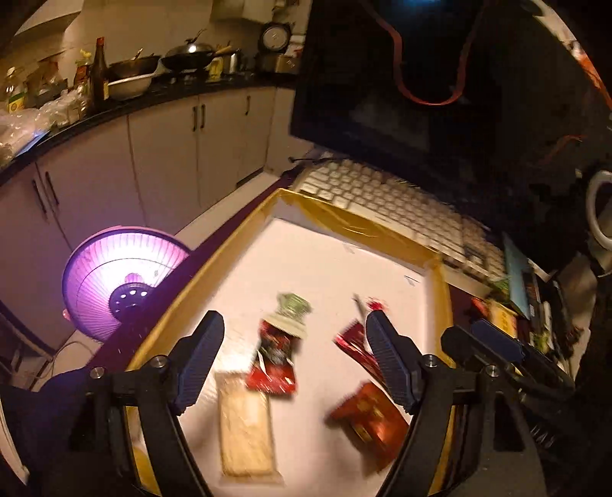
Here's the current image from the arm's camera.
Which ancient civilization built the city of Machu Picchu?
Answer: Machu Picchu was built by the Inca civilization.
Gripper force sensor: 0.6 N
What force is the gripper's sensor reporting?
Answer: The gripper's force sensor reports 0.6 N.
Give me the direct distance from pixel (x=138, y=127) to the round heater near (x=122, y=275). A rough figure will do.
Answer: 24 inches
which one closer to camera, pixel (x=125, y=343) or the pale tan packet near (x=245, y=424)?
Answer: the pale tan packet near (x=245, y=424)
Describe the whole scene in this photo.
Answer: A black two-fingered gripper reaches over a shallow white tray with a yellowish rim, which holds several small wrapped packets. Behind the tray are a white keyboard and a large dark screen. To the left, a round device glows pinkish-purple on the floor near kitchen cabinets, with pans and bottles on the dark counter above.
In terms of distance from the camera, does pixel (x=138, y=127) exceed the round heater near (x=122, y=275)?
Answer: yes
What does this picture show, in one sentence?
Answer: A gripper is held above a box of small wrapped packets on a desk, with a computer keyboard and a kitchen counter in the background.
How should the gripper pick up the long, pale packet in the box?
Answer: Gently, by its long sides.
